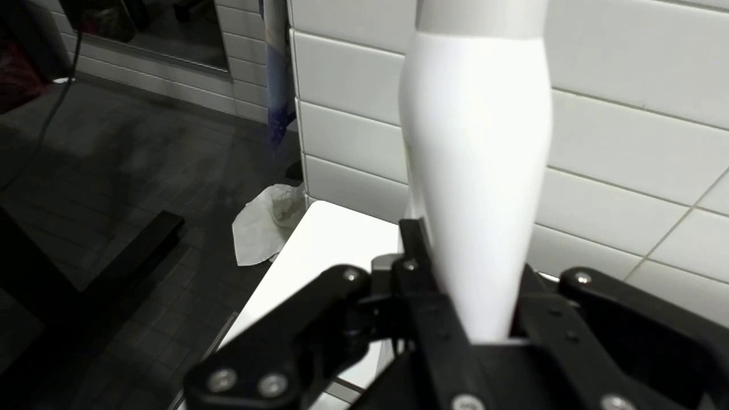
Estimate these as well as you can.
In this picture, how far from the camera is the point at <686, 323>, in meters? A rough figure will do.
From the lens, the point at <686, 323> is about 0.10 m away.
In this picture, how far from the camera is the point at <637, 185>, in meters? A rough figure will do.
From the lens, the point at <637, 185> is about 0.35 m away.
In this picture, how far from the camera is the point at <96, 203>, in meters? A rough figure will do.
From the lens, the point at <96, 203> is about 1.13 m away.
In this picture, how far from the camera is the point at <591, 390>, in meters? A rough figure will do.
From the lens, the point at <591, 390> is about 0.07 m away.
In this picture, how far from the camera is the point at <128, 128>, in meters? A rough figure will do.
From the lens, the point at <128, 128> is about 1.35 m away.
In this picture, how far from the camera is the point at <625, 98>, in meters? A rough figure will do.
From the lens, the point at <625, 98> is about 0.31 m away.
